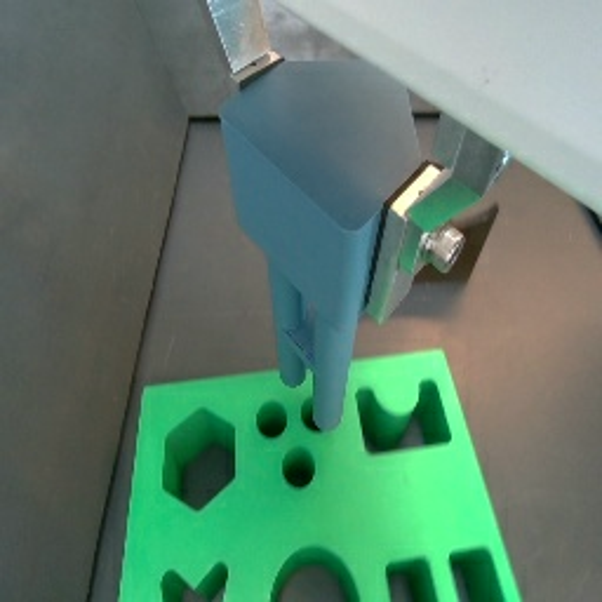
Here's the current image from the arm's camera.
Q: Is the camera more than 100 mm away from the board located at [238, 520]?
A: Yes
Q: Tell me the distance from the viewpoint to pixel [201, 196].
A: It's about 443 mm away.
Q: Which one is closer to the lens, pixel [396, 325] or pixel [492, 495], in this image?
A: Pixel [492, 495].
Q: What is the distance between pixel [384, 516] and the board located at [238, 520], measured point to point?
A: About 92 mm, straight-line.
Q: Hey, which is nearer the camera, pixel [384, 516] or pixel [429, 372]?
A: Pixel [384, 516] is in front.
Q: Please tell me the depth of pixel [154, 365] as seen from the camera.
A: That's 336 mm.
